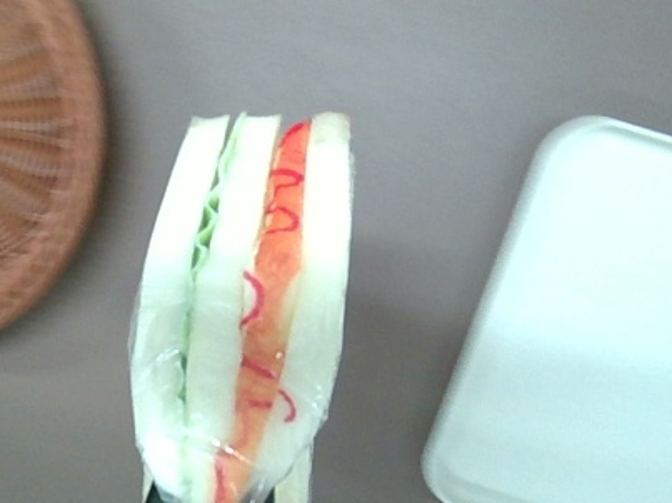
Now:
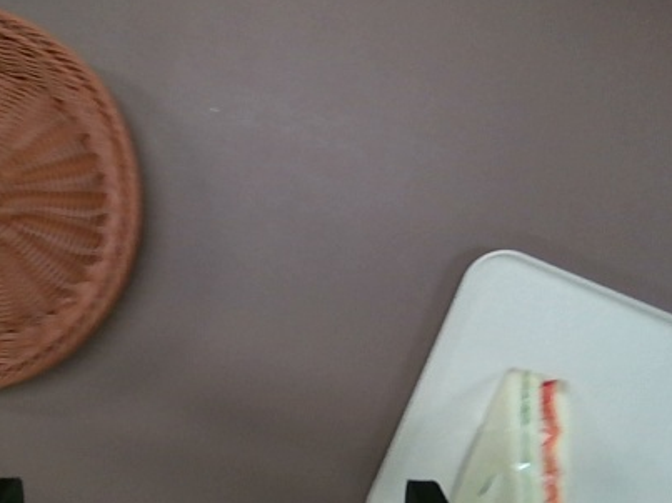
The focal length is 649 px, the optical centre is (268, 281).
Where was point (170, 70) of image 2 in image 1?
out of view
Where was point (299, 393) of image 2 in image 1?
hidden
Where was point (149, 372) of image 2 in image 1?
hidden
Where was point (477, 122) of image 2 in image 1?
out of view
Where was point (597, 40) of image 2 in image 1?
out of view
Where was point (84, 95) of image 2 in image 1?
out of view
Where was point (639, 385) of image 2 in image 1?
out of view
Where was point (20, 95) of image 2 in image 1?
out of view
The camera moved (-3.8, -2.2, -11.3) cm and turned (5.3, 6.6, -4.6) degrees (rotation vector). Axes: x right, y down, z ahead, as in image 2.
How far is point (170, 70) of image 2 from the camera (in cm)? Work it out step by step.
Match in image 1: out of view, so can't triangulate
Depth by eye ≈ 52.8 cm
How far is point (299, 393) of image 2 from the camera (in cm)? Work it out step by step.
Match in image 1: hidden, so can't triangulate
Depth by eye ≈ 54.1 cm
